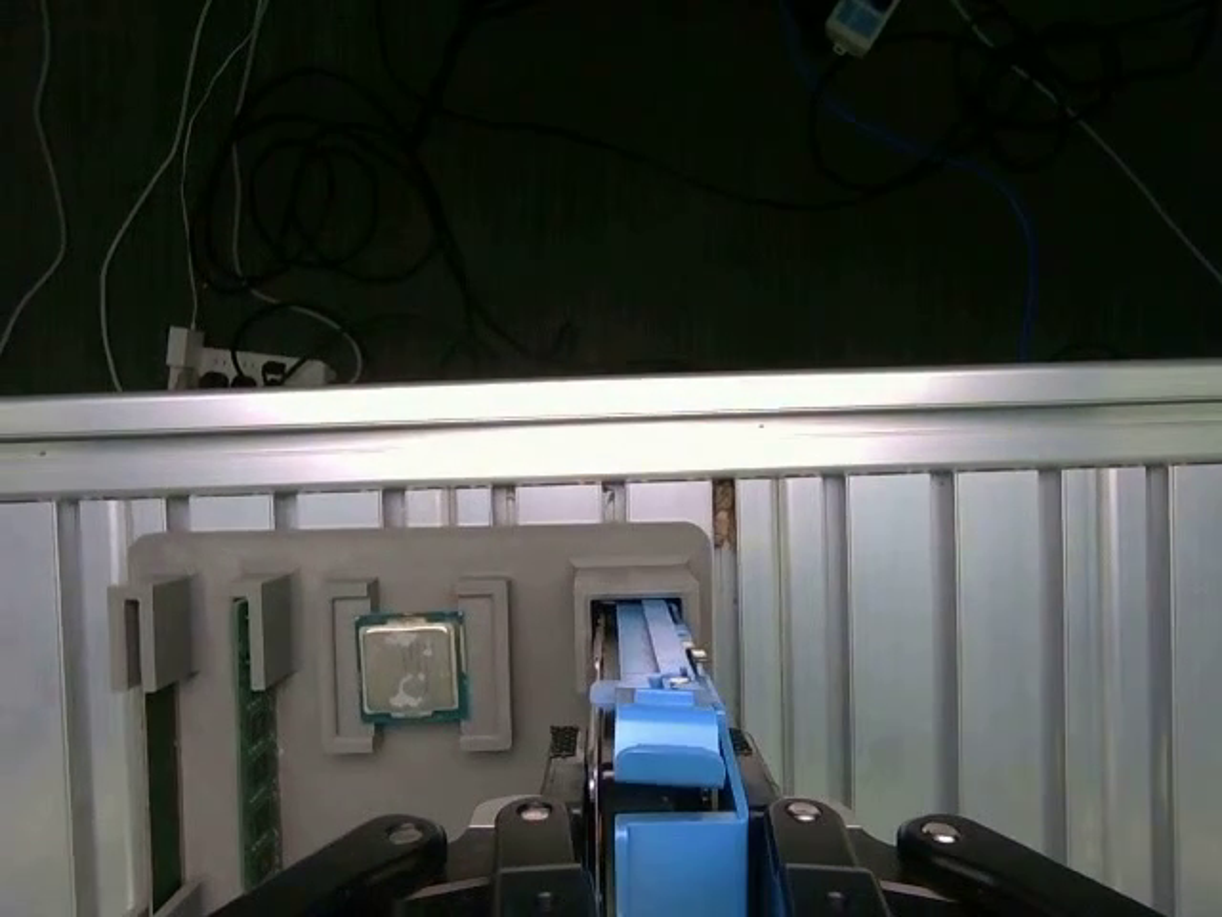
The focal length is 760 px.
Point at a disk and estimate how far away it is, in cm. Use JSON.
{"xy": [669, 755], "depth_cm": 12.4}
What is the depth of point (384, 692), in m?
0.255
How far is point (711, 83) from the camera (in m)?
1.091
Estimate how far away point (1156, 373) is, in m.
0.272
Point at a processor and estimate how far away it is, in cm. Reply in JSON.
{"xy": [411, 669], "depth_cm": 25.4}
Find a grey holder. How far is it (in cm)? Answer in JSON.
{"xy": [289, 562], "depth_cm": 26.5}
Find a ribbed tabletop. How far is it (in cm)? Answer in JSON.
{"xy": [955, 633], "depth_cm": 27.6}
